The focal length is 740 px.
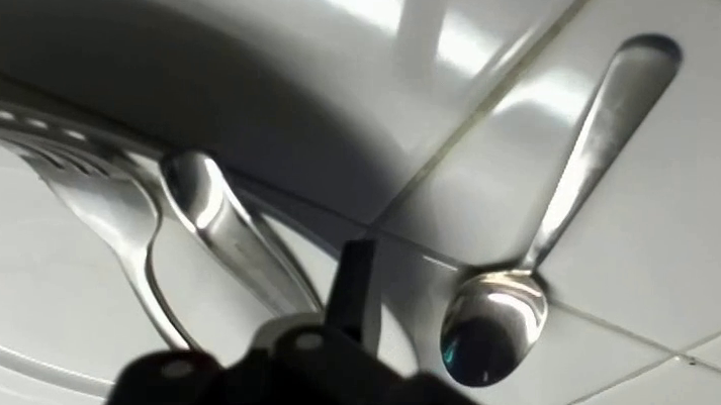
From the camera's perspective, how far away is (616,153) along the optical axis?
0.16m

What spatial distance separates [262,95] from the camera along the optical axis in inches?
6.72

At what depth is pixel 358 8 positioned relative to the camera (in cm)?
14.5

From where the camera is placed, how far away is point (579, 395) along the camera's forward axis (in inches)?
10.32

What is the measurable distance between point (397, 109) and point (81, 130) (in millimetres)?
64

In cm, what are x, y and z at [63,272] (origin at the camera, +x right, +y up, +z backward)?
(-8.6, -2.0, -22.9)

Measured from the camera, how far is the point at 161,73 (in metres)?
0.17

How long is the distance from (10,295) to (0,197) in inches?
2.20

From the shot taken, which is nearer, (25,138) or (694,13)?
(694,13)

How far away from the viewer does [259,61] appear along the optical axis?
0.532 feet

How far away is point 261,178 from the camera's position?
196mm

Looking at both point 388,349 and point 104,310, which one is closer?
point 388,349

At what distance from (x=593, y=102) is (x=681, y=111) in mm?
18

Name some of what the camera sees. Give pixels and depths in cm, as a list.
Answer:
- spoon (564, 208): 18.1 cm

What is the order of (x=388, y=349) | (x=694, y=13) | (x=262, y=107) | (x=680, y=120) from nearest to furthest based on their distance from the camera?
(x=694, y=13) < (x=680, y=120) < (x=262, y=107) < (x=388, y=349)

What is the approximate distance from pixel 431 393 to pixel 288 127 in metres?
0.10

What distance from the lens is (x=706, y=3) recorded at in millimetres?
126

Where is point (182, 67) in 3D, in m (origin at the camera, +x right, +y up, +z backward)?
(-0.039, 0.030, -0.169)
